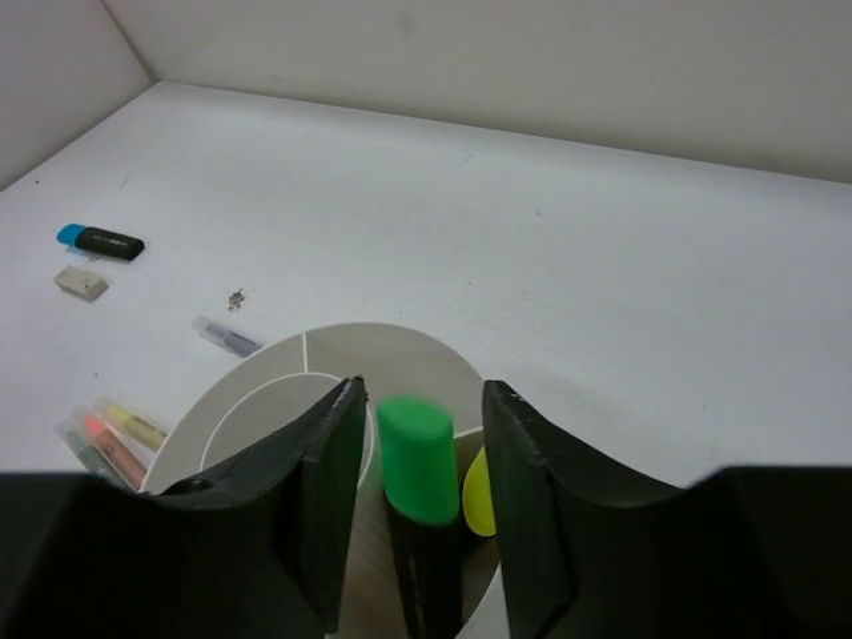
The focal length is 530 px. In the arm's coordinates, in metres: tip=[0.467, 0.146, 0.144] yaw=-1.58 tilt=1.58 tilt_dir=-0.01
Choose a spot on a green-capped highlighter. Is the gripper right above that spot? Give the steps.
Green-capped highlighter: pixel (416, 429)
Where the gripper would land: (431, 415)
Offset right in the picture ~ -0.004 m
Offset up in the picture ~ -0.004 m
Picture right, in the arm's axes = (cos(yaw), sin(yaw)) = (cos(-1.58), sin(-1.58)) = (-0.009, -1.000)
Picture up, in the arm's axes = (-sin(yaw), cos(yaw)) = (1.000, -0.009)
Move = offset right * picture right + offset up * picture up = -0.004 * (-0.009, -1.000) + (-0.004) * (1.000, -0.009) = (-0.004, 0.004) m
Goal = tip + move = (0.467, 0.146) + (-0.004, 0.004) = (0.463, 0.150) m
Distance to move = sqrt((-0.004)**2 + 0.004**2) = 0.006 m
Lined up (within 0.02 m)? 0.006 < 0.02, so yes
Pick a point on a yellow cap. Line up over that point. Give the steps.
Yellow cap: pixel (477, 506)
Where the gripper would land: (431, 415)
Offset right in the picture ~ 0.009 m
Offset up in the picture ~ -0.020 m
Picture right, in the arm's axes = (cos(yaw), sin(yaw)) = (cos(-1.58), sin(-1.58)) = (-0.009, -1.000)
Picture up, in the arm's axes = (-sin(yaw), cos(yaw)) = (1.000, -0.009)
Move = offset right * picture right + offset up * picture up = 0.009 * (-0.009, -1.000) + (-0.020) * (1.000, -0.009) = (-0.020, -0.009) m
Goal = tip + move = (0.467, 0.146) + (-0.020, -0.009) = (0.447, 0.137) m
Distance to move = sqrt((-0.020)**2 + (-0.009)**2) = 0.022 m
Lined up to begin with (within 0.02 m)? 0.022 >= 0.02, so no
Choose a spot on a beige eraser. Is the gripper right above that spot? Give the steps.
Beige eraser: pixel (77, 282)
Where the gripper would land: (431, 415)
Offset right in the picture ~ -0.344 m
Offset up in the picture ~ 0.245 m
Picture right, in the arm's axes = (cos(yaw), sin(yaw)) = (cos(-1.58), sin(-1.58)) = (-0.009, -1.000)
Picture up, in the arm's axes = (-sin(yaw), cos(yaw)) = (1.000, -0.009)
Move = offset right * picture right + offset up * picture up = -0.344 * (-0.009, -1.000) + 0.245 * (1.000, -0.009) = (0.248, 0.342) m
Goal = tip + move = (0.467, 0.146) + (0.248, 0.342) = (0.715, 0.488) m
Distance to move = sqrt(0.248**2 + 0.342**2) = 0.422 m
Lined up (within 0.02 m)? 0.422 >= 0.02, so no
